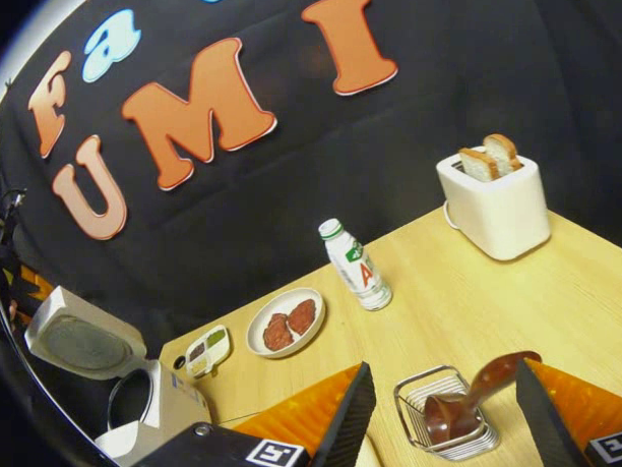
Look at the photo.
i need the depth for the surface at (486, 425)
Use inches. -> 9 in
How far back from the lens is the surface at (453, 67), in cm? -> 67 cm
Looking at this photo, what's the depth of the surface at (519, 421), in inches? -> 10 in
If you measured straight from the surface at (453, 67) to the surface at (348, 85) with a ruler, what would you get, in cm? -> 28 cm
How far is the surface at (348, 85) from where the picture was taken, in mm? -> 721 mm
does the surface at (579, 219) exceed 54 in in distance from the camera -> no
